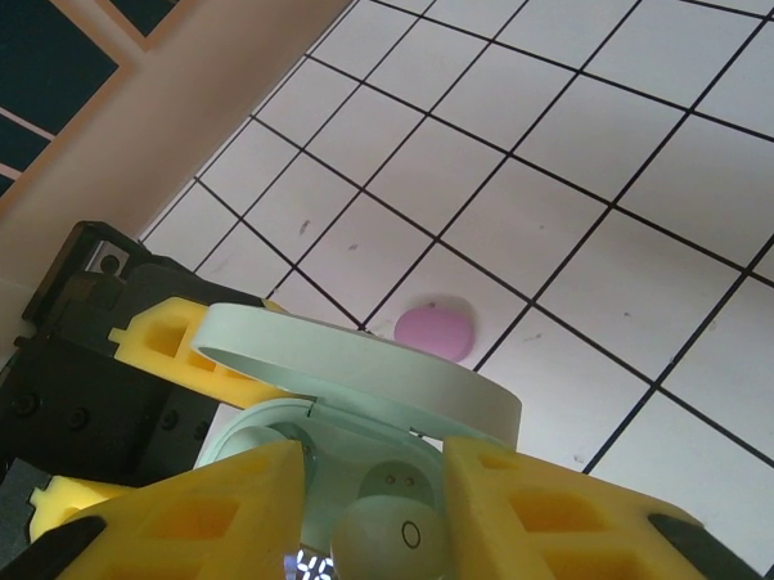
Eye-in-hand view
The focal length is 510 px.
Operator: Imagine someone sliding the tile over to the pink earbud. Right or left, in the image?
Robot: Left
Operator: Up or down in the image: which way must the pink earbud move to reach the tile?
Robot: Up
